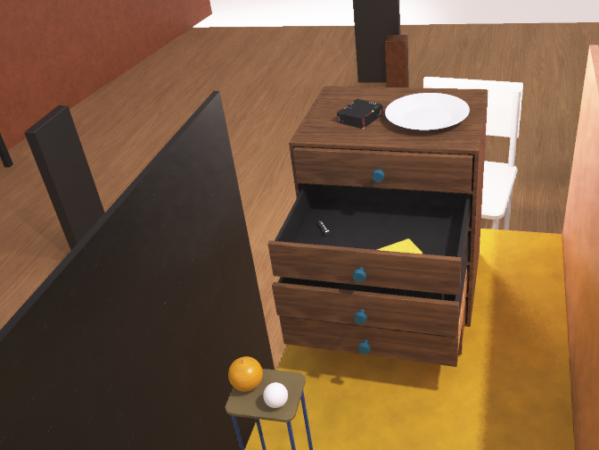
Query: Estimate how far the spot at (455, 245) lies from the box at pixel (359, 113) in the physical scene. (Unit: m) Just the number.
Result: 0.37
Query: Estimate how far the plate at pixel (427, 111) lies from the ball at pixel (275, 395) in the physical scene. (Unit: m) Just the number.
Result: 0.78
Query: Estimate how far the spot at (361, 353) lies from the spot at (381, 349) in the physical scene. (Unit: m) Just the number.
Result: 0.05
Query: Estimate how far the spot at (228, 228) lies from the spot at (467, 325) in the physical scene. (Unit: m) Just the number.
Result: 0.84
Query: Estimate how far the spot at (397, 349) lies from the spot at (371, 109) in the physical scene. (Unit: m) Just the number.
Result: 0.55
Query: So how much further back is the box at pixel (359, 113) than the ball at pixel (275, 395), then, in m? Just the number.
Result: 0.40
